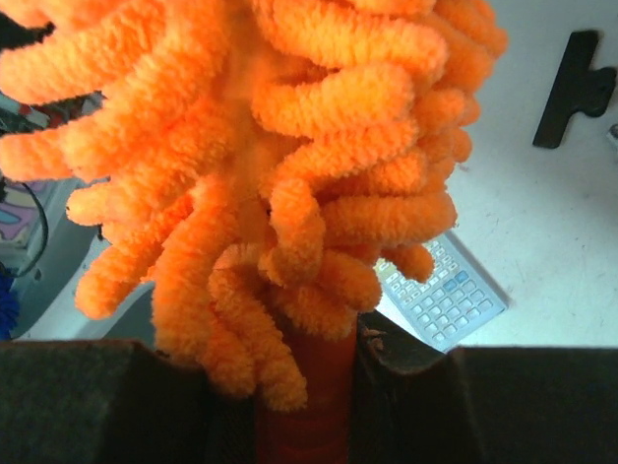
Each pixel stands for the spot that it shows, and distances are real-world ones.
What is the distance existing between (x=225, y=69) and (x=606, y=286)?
0.38 meters

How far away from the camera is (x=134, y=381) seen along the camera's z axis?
0.03 metres

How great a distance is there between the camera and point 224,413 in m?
0.06

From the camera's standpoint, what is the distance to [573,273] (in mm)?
333

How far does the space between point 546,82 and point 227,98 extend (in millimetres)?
373

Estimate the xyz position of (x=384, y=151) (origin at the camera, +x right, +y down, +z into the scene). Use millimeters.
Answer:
(13, -14, 67)

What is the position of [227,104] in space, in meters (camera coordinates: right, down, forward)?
(-0.014, -0.022, 0.067)

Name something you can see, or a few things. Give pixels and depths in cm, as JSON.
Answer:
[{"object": "thin orange plastic handle", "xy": [305, 421], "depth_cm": 8.1}]

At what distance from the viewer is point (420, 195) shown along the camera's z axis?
7.5 centimetres

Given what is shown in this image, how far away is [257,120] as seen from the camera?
0.07 metres

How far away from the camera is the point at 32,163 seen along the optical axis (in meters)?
0.06

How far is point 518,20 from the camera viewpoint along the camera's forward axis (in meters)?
0.35

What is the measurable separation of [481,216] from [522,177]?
0.05 metres

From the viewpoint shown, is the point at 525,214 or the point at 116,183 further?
the point at 525,214

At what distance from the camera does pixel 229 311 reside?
7.1 centimetres

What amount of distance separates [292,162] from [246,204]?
1.2 cm

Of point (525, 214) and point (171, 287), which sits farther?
point (525, 214)
